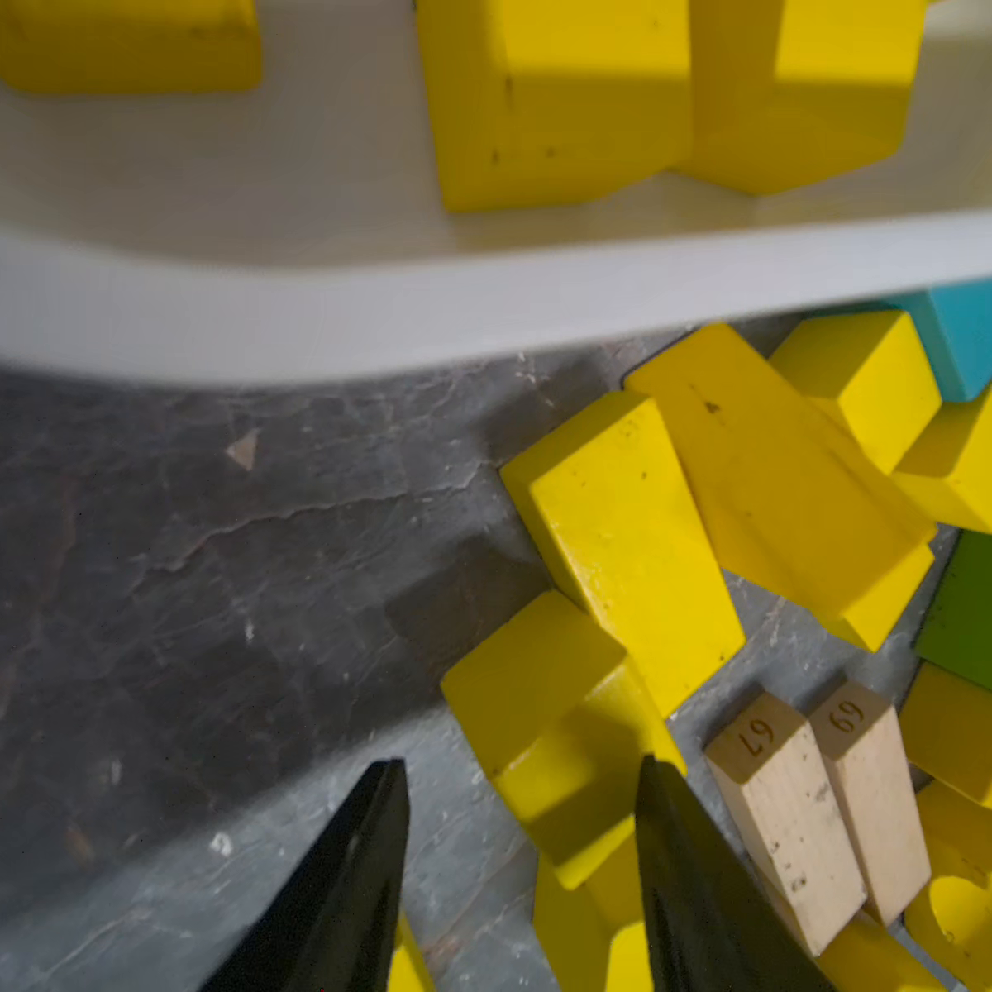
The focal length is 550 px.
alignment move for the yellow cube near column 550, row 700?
right by 0.6 cm, up by 1.6 cm

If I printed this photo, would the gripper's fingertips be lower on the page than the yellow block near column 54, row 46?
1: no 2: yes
2

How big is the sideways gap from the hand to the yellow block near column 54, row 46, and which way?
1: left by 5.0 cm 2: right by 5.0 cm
1

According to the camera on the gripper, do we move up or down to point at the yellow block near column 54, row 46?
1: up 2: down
1

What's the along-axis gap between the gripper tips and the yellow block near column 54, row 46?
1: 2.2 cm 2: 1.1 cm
2

